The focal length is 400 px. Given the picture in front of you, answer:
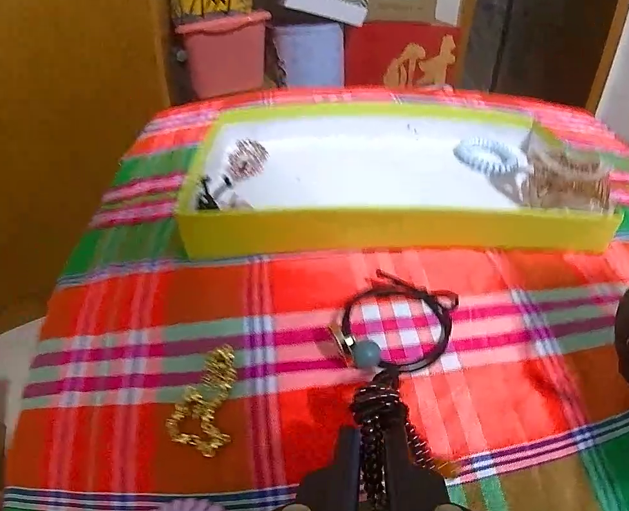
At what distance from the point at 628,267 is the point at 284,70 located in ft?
3.204

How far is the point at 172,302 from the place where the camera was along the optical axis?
7.97 inches

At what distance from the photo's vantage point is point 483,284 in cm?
20.3

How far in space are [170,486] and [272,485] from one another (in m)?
0.043

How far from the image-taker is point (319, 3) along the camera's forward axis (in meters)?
0.856

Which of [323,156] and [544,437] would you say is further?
[323,156]

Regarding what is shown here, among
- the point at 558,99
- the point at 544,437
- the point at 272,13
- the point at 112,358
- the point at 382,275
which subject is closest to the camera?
the point at 544,437

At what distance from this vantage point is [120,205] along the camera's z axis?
11.07 inches

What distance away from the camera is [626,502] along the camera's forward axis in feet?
0.343

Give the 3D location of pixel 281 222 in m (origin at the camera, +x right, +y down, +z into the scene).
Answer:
(-0.017, -0.017, 0.209)

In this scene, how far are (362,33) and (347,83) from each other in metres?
0.163

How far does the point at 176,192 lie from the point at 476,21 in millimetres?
1756

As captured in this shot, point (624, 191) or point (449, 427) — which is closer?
point (449, 427)

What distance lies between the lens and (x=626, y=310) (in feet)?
0.391

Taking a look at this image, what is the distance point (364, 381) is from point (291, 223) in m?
0.091

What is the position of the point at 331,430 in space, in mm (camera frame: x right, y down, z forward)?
(6, 70, 147)

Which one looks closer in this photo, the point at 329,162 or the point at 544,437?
the point at 544,437

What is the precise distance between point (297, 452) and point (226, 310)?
0.082 metres

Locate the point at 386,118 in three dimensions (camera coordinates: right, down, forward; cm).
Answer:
(5.7, -11.9, 32.1)

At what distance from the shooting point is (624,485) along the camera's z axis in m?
0.111

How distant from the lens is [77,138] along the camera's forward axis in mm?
636

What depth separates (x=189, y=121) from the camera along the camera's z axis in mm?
390

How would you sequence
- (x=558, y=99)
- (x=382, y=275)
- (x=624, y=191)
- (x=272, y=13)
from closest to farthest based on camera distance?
(x=382, y=275), (x=624, y=191), (x=272, y=13), (x=558, y=99)
